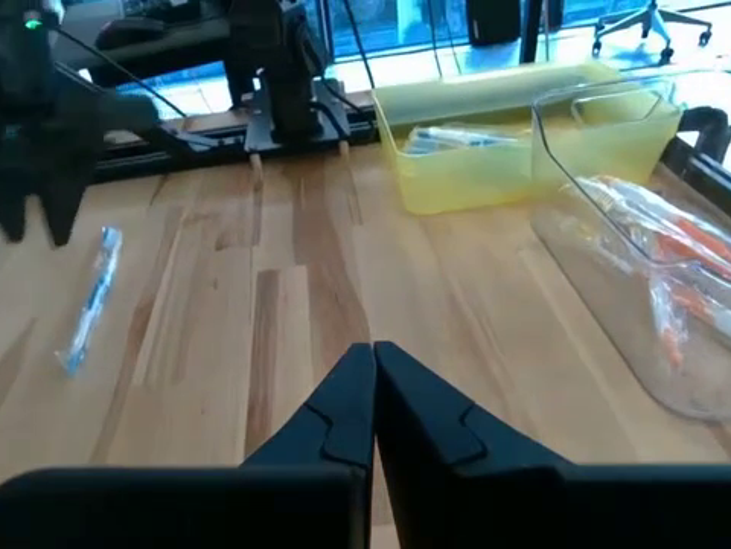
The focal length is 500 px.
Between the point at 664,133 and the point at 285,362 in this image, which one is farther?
the point at 664,133

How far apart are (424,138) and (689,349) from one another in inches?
12.79

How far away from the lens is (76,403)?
1.079 feet

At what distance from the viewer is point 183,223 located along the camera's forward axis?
0.496 meters

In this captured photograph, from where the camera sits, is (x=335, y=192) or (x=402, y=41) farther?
(x=402, y=41)

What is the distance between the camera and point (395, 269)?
413 mm

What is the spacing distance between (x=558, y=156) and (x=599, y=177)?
0.124 ft

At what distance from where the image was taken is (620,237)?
1.248 feet

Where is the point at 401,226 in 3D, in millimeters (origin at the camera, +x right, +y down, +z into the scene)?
(32, -44, 461)

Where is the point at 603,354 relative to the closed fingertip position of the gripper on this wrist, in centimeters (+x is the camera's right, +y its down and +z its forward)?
(15.1, 3.4, 22.0)

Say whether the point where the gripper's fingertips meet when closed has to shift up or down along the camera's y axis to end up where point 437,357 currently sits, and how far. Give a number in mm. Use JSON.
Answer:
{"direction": "down", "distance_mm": 38}

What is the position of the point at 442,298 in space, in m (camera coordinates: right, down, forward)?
(0.058, 0.018, 0.383)

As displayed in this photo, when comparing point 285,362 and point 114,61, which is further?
point 114,61

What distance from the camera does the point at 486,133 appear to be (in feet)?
1.798

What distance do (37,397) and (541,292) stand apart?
377mm

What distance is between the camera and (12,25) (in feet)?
0.859

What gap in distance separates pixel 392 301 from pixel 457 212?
0.132 meters

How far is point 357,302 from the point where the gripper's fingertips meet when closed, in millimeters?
277

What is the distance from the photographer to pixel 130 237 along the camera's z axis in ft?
1.597

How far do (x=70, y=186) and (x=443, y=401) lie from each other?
314mm

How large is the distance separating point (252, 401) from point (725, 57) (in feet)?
11.783

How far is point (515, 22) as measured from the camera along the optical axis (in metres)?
3.116

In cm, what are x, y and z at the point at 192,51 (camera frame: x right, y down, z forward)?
(-30.9, -39.8, 85.6)

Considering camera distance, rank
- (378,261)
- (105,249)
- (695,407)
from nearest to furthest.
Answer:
(695,407), (378,261), (105,249)

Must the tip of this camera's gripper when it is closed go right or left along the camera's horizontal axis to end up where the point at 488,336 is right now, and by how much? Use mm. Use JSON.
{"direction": "right", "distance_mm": 81}

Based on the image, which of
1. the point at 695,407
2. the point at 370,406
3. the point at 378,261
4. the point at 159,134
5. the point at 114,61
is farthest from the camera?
the point at 114,61

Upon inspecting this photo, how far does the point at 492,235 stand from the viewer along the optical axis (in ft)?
1.433
